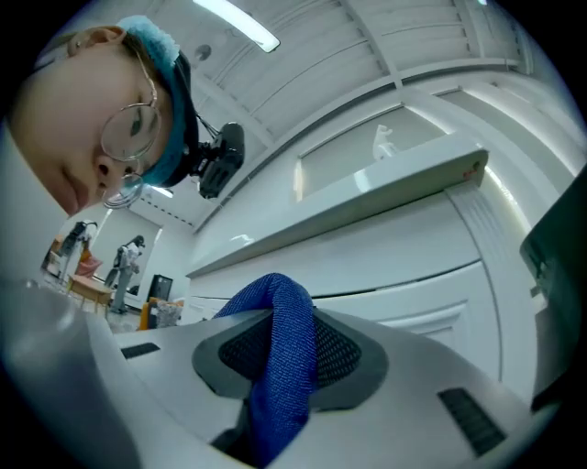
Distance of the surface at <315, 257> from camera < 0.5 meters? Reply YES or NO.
YES
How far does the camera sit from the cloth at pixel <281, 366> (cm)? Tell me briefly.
The camera is separated from the cloth at pixel <281, 366> by 6.5 centimeters.
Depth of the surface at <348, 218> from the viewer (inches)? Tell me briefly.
The surface at <348, 218> lies at roughly 7.2 inches from the camera.
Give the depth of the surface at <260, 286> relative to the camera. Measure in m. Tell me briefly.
The surface at <260, 286> appears at a camera distance of 0.103 meters.
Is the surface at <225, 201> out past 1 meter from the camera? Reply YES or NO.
YES
